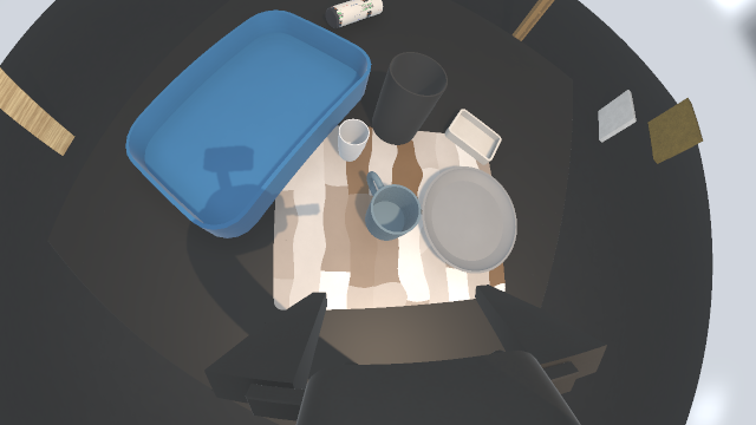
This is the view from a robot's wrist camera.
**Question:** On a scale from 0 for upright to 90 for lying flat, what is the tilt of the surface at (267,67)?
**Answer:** Approximately 90 deg.

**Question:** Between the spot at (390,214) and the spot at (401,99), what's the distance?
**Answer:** Approximately 18.1 centimeters.

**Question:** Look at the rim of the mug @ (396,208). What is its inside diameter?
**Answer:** Approximately 6.6 centimeters.

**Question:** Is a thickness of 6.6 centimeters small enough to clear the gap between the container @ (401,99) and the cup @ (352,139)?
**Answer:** No.

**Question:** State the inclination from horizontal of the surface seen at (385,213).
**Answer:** Approximately 0 deg.

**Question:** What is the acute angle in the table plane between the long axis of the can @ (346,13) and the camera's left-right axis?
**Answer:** Approximately 40 deg.

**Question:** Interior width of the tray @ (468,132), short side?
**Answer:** Approximately 6.5 centimeters.

